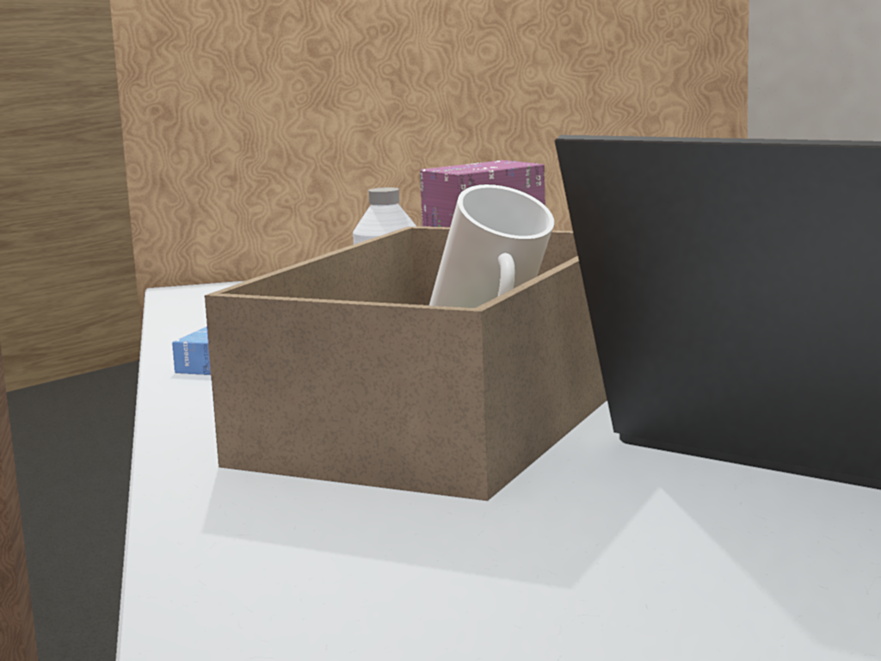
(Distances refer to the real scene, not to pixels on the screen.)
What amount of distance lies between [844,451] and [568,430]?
206 mm

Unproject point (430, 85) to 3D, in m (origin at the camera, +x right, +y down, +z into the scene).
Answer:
(-0.012, -0.293, 1.582)

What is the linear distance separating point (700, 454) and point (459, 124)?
0.808 m

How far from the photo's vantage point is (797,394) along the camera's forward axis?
807 mm

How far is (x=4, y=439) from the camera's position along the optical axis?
2311 millimetres

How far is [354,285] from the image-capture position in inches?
41.14

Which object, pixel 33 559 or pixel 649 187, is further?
pixel 33 559

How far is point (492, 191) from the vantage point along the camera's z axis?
100.4 cm

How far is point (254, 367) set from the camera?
34.25 inches

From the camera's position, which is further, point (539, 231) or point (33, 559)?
point (33, 559)

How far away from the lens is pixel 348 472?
85.6cm

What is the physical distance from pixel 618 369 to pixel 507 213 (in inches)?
7.39

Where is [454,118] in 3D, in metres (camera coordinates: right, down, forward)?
(0.017, -0.256, 1.596)

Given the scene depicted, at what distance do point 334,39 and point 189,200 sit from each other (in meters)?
0.254

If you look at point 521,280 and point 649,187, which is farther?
point 521,280

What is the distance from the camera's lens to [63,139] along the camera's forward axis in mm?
4692

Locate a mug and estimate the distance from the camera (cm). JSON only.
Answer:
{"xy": [488, 252], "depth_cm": 95.6}

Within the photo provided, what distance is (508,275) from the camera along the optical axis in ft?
3.074
